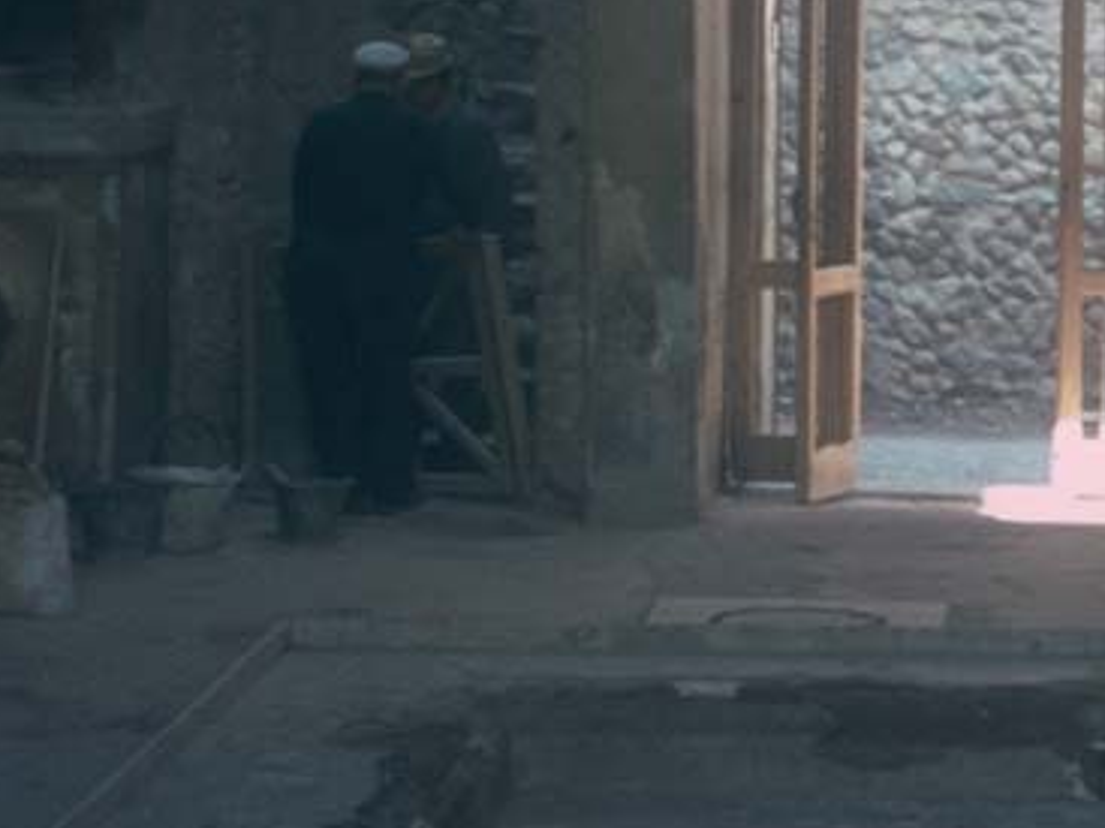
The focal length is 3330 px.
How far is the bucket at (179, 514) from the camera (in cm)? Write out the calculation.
Edges: (131, 477), (241, 477)
Physical span ≈ 30.6 cm
Apparent span = 241 − 131 = 110 px
Distance from the camera = focal length × physical span / apparent span = 3330 × 30.6 / 110 = 926.3 cm
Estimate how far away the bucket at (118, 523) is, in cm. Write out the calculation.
Edges: (72, 525), (155, 511)
Physical span ≈ 23.5 cm
Apparent span = √((155 − 72)² + (525 − 511)²) = 84 px
Distance from the camera = focal length × physical span / apparent span = 3330 × 23.5 / 84 = 931.6 cm
